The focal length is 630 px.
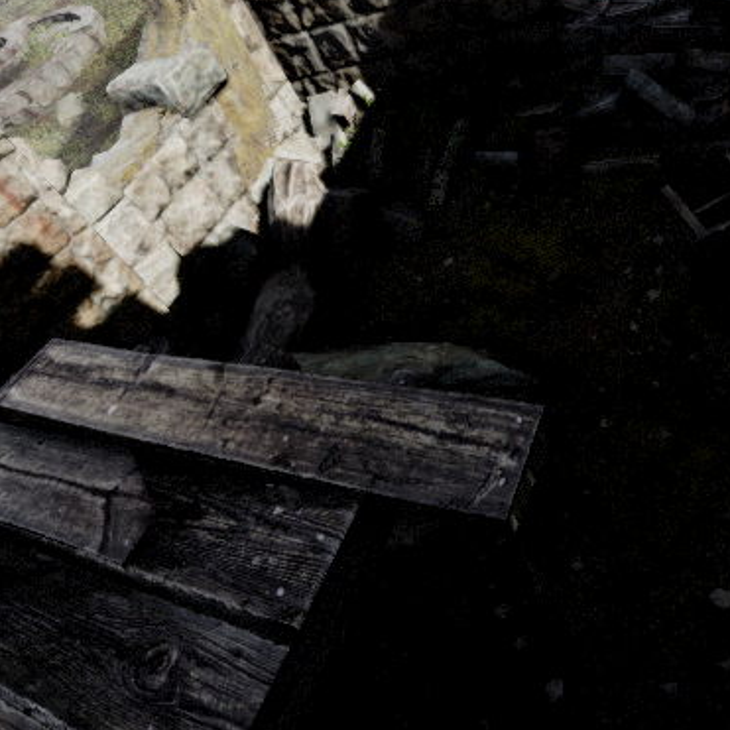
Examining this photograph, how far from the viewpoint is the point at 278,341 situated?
5945 millimetres

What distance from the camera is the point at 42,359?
315 cm

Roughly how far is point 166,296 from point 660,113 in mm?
4576

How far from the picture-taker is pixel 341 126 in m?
7.28

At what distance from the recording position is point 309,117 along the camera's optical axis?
7519 millimetres

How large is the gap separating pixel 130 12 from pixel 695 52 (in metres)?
14.7

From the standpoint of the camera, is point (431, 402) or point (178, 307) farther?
point (178, 307)

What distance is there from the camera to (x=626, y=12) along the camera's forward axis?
5.23 metres

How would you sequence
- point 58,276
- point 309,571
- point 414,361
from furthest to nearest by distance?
point 58,276
point 414,361
point 309,571

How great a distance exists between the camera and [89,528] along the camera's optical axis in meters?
2.38

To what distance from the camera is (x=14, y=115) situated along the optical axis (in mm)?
14560

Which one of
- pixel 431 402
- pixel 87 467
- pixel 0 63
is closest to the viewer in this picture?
pixel 431 402

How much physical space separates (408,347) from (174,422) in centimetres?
268

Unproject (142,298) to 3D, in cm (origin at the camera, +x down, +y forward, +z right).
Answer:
(-58, 552, -177)

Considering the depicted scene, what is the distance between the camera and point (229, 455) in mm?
2251

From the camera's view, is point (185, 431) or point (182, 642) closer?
point (182, 642)

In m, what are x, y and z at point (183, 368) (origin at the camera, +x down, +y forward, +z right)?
(0.00, 2.67, -0.69)

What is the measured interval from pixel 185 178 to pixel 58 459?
4.13 metres

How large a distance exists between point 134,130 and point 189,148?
536 mm

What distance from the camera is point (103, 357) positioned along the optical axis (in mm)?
2970

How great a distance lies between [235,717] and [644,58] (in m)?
5.51

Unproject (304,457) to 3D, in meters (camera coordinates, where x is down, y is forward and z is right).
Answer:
(0.29, 2.10, -0.18)

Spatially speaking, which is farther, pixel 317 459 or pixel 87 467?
pixel 87 467
